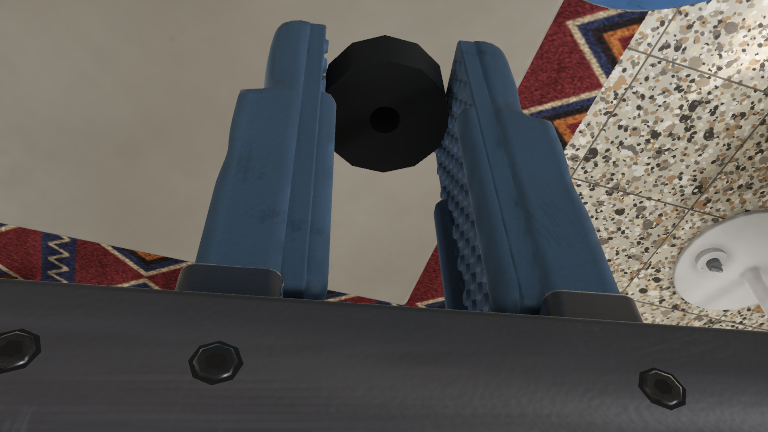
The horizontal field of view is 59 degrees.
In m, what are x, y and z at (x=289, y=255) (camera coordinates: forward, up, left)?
(0.088, -0.005, 0.012)

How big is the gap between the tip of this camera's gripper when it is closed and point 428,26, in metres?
0.210

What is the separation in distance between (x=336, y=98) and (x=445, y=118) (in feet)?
0.077

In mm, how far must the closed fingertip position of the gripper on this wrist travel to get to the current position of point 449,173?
27

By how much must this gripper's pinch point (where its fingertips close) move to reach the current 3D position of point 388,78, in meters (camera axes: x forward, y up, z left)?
(-0.014, -0.001, -0.001)

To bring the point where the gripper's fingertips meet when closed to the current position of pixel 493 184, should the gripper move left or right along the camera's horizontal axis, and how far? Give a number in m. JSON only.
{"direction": "right", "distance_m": 0.017}

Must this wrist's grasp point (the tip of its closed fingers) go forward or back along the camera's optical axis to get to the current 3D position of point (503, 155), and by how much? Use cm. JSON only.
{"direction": "back", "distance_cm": 3.9}

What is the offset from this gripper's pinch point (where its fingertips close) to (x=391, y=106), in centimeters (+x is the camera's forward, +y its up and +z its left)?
(-1.0, -0.6, -0.2)

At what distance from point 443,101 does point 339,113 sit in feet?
0.072

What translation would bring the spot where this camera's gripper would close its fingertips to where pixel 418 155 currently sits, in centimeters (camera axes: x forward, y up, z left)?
(-0.2, -1.5, -0.8)

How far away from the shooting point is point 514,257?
0.306 feet

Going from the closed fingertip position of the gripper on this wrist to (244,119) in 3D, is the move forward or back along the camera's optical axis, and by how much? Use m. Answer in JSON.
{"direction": "back", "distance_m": 0.042}

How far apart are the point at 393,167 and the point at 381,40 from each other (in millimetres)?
28

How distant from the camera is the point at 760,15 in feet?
3.943

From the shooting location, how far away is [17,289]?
6.5 cm

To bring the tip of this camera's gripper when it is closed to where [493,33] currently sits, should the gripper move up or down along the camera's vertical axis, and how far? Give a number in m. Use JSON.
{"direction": "up", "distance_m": 0.067}

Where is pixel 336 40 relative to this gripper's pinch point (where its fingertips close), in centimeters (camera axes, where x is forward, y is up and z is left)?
(20.0, 6.3, 2.5)

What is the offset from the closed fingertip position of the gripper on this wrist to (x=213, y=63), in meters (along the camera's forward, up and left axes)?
(0.207, 0.053, 0.091)

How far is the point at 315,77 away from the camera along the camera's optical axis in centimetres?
12.3

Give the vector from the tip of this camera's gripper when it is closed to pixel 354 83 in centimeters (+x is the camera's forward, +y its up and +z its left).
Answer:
(-1.4, -0.2, 0.6)
